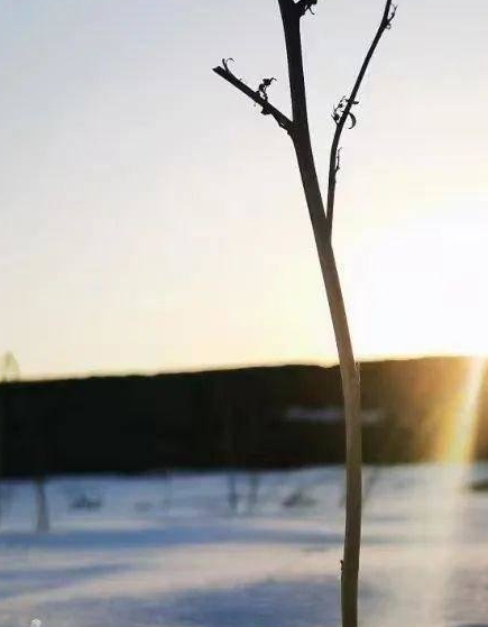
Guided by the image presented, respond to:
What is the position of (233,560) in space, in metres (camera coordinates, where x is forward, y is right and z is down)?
(6.21, -0.05, 1.36)

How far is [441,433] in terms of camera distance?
14.7 metres

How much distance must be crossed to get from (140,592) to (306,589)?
2.37 ft

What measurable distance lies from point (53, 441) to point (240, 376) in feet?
8.60

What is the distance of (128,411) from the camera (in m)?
14.9

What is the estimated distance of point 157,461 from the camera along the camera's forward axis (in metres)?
14.7

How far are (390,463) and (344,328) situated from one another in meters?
12.8

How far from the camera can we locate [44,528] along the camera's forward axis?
8.84 metres

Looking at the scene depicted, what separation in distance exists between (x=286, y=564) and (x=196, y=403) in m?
8.99

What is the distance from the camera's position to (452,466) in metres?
14.4

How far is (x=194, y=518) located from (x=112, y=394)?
214 inches

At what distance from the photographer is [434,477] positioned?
13298 millimetres

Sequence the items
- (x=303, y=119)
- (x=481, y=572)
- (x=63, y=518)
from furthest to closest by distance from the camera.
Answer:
(x=63, y=518)
(x=481, y=572)
(x=303, y=119)

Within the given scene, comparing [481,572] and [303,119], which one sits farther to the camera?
[481,572]

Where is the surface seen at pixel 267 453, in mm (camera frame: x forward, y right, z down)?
(14399, 316, 1806)

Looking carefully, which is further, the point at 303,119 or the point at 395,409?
the point at 395,409

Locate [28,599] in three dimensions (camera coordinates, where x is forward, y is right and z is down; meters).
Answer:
(4.86, -0.92, 1.22)

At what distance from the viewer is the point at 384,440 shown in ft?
47.6

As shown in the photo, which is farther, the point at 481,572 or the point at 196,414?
the point at 196,414

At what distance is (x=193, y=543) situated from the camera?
7.43m

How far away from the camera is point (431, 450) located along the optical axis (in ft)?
48.0

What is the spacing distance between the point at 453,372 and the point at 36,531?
7.44m

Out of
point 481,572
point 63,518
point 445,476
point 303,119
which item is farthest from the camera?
point 445,476
